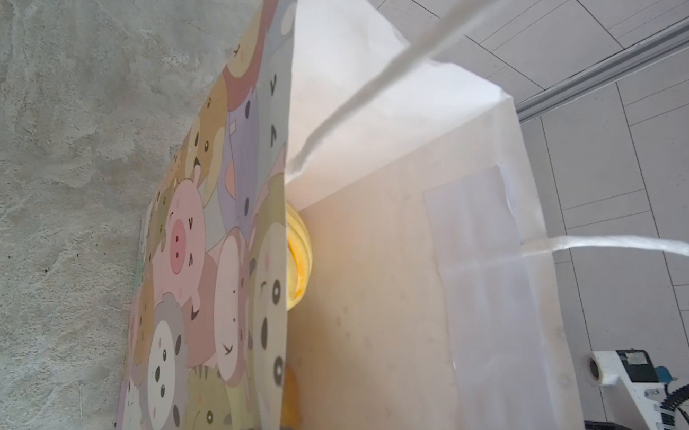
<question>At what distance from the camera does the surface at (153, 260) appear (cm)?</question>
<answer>21.1 cm</answer>
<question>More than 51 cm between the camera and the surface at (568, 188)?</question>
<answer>yep</answer>
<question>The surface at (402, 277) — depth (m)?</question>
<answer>0.226 m</answer>
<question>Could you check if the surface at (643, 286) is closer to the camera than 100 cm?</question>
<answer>yep</answer>
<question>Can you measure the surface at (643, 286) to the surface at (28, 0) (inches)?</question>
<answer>37.3 in</answer>
